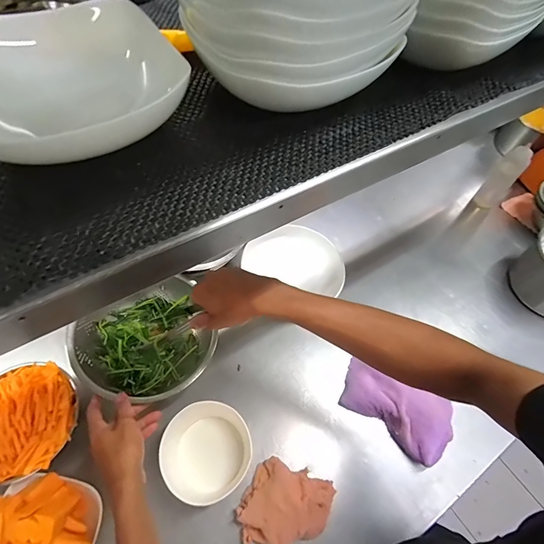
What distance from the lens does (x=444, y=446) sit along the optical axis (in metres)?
0.58

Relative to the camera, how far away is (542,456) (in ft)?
0.92

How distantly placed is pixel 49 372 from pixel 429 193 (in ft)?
3.53

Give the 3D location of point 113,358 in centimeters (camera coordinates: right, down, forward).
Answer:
(-26.5, 14.4, 56.6)

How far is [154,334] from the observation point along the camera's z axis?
0.64m

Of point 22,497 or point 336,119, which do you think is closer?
point 336,119

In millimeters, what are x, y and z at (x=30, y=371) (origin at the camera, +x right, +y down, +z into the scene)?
(-389, 160, 545)

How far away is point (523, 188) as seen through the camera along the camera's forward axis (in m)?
1.00

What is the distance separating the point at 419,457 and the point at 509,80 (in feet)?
1.84

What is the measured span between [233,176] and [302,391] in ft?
1.64

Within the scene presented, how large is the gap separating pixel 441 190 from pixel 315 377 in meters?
0.76

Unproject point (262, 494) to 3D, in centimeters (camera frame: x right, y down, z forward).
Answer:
(-1.3, 33.1, 50.3)

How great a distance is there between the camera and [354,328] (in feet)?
1.29

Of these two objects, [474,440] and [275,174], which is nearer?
[275,174]

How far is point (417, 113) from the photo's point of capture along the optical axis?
29.1 centimetres

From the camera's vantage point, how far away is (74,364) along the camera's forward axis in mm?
517

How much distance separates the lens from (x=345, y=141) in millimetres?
266

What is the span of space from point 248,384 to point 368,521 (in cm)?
29.2

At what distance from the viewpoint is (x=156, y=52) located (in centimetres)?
24.3

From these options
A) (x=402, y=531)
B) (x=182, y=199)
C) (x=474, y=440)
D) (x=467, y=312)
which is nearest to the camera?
(x=182, y=199)

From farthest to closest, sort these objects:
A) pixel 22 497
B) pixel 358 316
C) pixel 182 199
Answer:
pixel 22 497 > pixel 358 316 > pixel 182 199

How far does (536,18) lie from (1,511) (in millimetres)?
811

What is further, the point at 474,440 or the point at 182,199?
the point at 474,440
